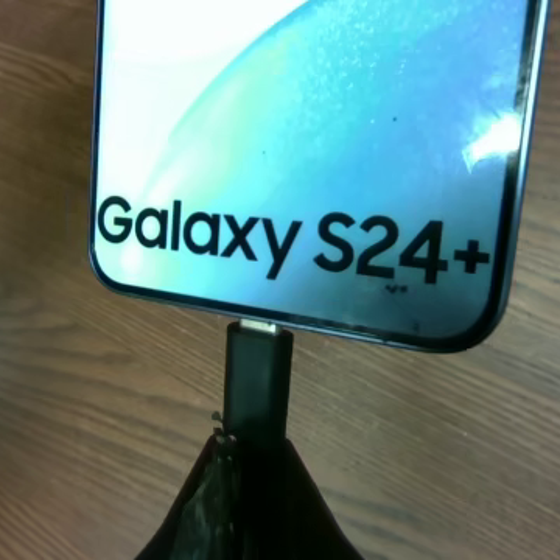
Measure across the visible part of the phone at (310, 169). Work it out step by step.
Actual size ~ 6.6 cm
Opposite edges: (94, 161), (525, 177)
Size in the image = sqrt((525 - 94)**2 + (177 - 161)**2) = 431 px
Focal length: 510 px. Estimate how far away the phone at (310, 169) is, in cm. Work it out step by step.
Distance = focal length * actual size / size in the image = 510 * 6.6 / 431 = 7.8 cm
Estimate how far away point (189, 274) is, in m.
0.082
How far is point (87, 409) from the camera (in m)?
0.316
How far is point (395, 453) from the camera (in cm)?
25.3
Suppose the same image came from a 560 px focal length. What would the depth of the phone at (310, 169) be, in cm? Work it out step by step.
Distance = focal length * actual size / size in the image = 560 * 6.6 / 431 = 8.6 cm
